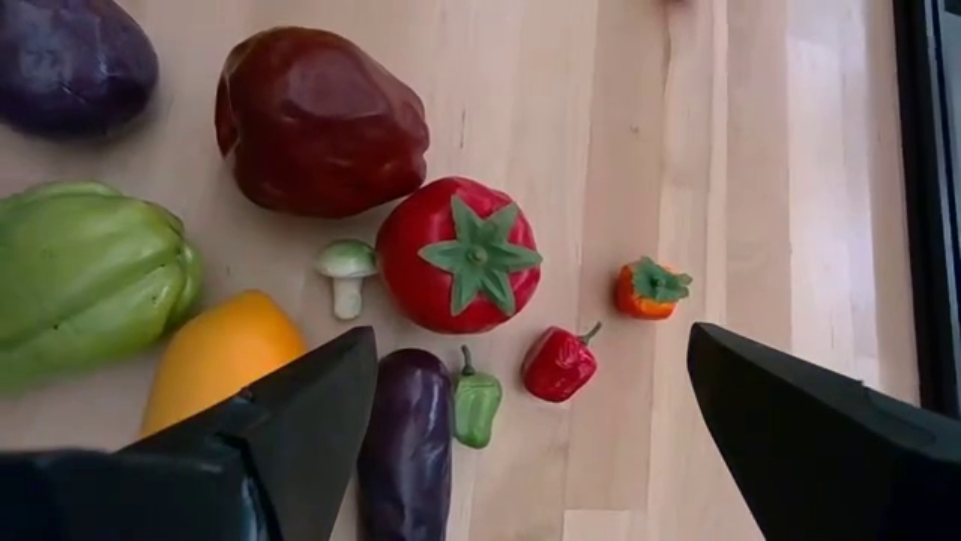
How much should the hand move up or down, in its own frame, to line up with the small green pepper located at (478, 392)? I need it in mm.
Down 72 millimeters.
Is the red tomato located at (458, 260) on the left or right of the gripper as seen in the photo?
Left.
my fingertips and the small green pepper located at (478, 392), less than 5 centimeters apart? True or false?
False.
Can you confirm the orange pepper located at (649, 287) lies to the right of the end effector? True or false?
True.
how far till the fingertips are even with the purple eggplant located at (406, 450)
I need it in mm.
58 millimeters.
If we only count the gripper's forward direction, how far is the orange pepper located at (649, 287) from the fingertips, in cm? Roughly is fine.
13 centimeters.
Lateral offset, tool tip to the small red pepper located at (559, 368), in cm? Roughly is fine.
Right 3 centimeters.
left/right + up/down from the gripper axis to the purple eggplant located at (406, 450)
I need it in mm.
Left 38 millimeters and down 76 millimeters.
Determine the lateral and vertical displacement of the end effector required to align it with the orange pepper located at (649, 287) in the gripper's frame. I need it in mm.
Right 78 millimeters and down 39 millimeters.
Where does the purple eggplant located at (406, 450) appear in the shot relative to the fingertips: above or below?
Below.
